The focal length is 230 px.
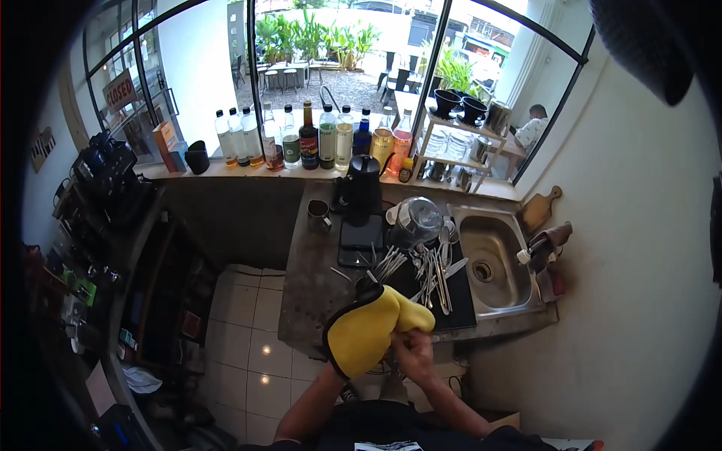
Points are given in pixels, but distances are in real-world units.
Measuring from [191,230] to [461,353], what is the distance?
6.033ft

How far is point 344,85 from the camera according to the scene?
142.43 inches

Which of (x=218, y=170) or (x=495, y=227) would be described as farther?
(x=495, y=227)

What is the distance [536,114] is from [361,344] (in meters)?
2.18

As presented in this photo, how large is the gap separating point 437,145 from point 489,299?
0.65 meters

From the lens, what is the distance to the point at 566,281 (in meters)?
0.65

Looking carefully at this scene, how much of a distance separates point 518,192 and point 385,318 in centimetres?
103.0

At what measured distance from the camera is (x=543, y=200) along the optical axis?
2.614ft

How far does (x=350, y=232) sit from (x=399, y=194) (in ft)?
0.79

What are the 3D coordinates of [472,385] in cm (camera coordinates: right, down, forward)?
(63.9, 103.0, 115.8)

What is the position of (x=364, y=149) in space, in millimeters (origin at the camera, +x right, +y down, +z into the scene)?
(-43, -309, 861)

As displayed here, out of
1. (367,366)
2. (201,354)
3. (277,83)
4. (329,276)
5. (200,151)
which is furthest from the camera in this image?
(277,83)

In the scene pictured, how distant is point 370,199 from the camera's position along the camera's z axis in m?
0.81

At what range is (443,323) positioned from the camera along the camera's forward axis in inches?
24.96

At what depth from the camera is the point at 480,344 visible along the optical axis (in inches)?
46.22

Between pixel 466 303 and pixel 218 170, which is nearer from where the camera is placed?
pixel 466 303

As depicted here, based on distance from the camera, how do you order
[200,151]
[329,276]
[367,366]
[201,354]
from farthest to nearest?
[201,354], [200,151], [329,276], [367,366]

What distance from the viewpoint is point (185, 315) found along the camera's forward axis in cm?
96.2

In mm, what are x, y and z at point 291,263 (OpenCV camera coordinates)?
(-259, 107, 675)

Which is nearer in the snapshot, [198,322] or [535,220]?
[535,220]

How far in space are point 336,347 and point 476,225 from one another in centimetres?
88.6

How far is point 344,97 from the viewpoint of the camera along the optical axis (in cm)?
339.1

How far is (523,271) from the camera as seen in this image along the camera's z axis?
86.1 cm
